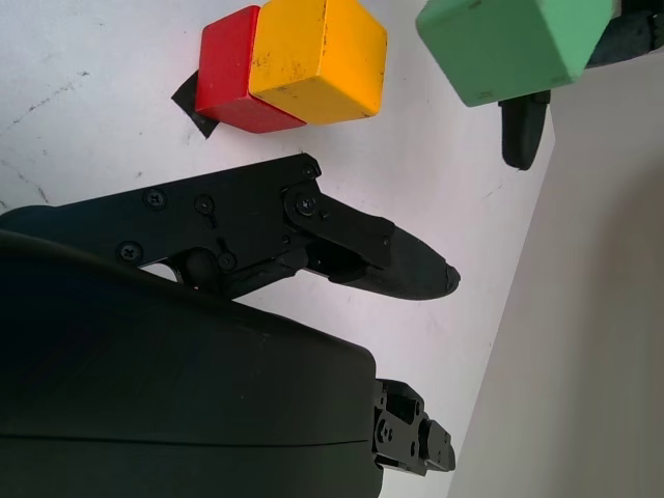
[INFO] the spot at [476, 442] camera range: 84.7 centimetres
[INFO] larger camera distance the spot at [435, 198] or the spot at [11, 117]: the spot at [435, 198]
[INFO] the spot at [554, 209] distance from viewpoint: 107.3 centimetres
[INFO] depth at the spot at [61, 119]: 18.3 centimetres
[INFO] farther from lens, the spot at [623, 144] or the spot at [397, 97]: the spot at [623, 144]
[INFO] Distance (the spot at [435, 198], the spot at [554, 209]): 75.0 centimetres
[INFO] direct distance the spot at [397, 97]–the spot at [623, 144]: 102.1 centimetres
